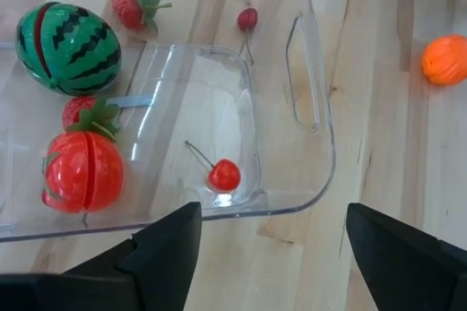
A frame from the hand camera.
- In image coordinates, is the small red cherry located at [223, 174] located right or left of the striped green melon located at [68, 48]?
= right
- Given that the strawberry located at [83, 111] won't move, must the small red cherry located at [223, 174] go left or right to reach it?
= left
- The direction from the striped green melon located at [68, 48] to the strawberry located at [83, 111] in the image: down or up?
= down
